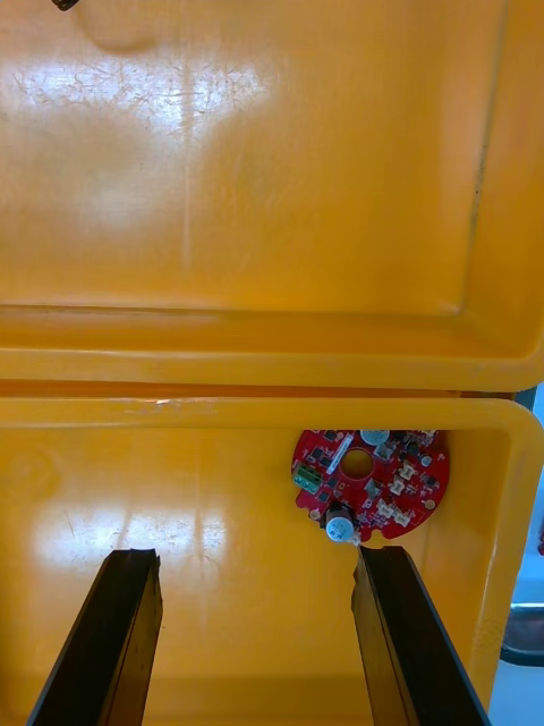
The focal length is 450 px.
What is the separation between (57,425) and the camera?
188 millimetres

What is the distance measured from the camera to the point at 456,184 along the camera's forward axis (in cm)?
22.9

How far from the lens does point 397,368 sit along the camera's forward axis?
18.9 cm

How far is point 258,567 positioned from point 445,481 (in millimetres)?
133

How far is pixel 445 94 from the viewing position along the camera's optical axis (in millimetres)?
218

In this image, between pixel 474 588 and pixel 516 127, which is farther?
pixel 474 588

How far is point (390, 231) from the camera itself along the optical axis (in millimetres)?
235

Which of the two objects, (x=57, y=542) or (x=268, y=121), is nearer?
(x=268, y=121)

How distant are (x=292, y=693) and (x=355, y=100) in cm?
39.3

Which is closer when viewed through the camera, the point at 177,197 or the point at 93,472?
the point at 177,197

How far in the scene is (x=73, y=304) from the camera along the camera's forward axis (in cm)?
24.5

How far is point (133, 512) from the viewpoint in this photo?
0.28 metres

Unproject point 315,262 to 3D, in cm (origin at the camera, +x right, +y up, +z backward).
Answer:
(2.9, 4.8, -24.0)

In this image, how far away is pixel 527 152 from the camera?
0.637 ft

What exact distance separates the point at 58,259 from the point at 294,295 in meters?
0.13

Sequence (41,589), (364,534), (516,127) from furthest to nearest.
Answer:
1. (41,589)
2. (364,534)
3. (516,127)

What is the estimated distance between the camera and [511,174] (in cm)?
20.5

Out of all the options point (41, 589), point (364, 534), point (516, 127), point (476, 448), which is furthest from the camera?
point (41, 589)

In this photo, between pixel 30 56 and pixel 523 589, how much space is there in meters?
0.43

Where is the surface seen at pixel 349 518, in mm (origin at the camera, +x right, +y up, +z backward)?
(51, -97, -258)

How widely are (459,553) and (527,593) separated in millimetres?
108

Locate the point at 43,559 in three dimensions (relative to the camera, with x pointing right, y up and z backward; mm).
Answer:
(-144, -138, -292)

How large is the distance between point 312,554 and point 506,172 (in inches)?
9.72
